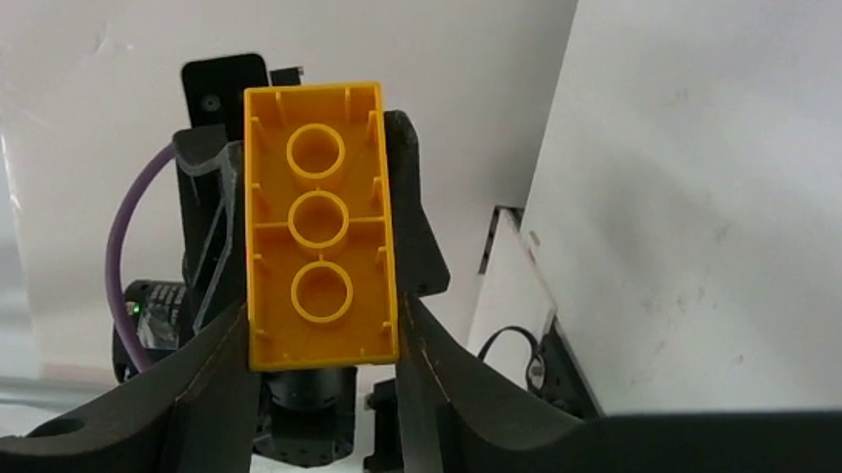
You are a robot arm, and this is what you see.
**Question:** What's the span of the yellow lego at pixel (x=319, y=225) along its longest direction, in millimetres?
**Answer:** Around 60 mm.

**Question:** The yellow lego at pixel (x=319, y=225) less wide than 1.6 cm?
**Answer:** No.

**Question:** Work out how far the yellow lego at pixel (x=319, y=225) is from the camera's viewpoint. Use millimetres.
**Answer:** Around 132 mm.

